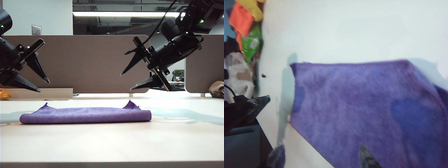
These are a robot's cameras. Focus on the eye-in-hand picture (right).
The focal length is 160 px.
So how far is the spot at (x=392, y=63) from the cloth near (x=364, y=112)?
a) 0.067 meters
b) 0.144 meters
a
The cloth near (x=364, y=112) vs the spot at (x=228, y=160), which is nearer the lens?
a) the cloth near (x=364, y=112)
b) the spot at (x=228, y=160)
a
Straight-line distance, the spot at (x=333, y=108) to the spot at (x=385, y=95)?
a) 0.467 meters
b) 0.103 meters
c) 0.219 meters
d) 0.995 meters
b
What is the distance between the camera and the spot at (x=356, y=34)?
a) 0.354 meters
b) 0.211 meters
b
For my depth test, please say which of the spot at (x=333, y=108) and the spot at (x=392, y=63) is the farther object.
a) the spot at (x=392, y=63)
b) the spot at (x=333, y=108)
b
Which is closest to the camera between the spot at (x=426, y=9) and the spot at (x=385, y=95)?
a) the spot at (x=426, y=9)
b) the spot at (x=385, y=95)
a
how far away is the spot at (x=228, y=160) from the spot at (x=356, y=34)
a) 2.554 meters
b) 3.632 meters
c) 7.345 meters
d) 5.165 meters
b
